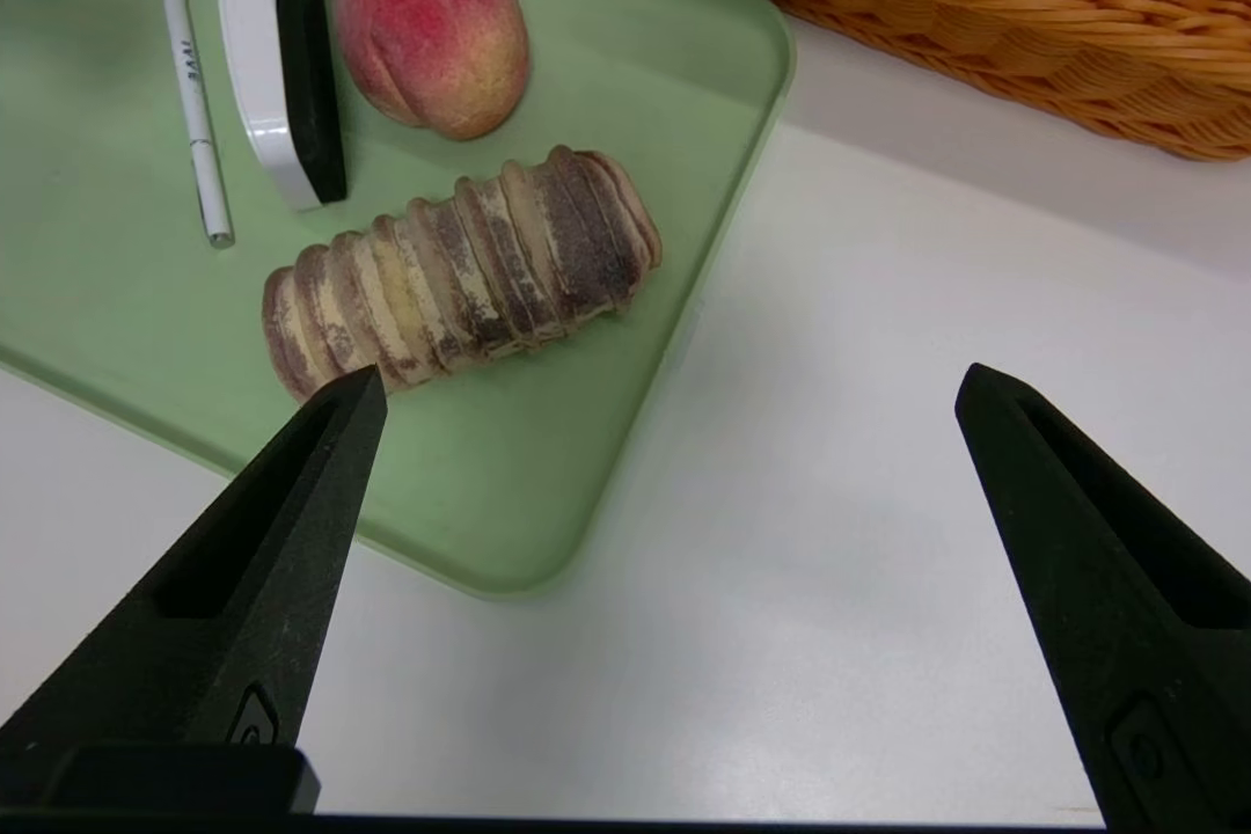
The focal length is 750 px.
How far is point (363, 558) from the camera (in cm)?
29.8
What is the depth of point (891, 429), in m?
0.287
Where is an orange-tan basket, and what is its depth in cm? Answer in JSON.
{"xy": [1192, 77], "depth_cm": 21.7}
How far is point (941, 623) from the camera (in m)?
0.275
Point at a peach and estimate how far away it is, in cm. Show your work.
Position in the image: (436, 50)
Edge pixels: (350, 70), (528, 70)
Apparent size = 528 - 350 = 178 px
Real size ~ 6.7 cm
Depth = focal length * real size / apparent size = 750 * 6.7 / 178 = 28.2 cm
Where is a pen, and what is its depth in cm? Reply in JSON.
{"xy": [209, 172], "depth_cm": 32.4}
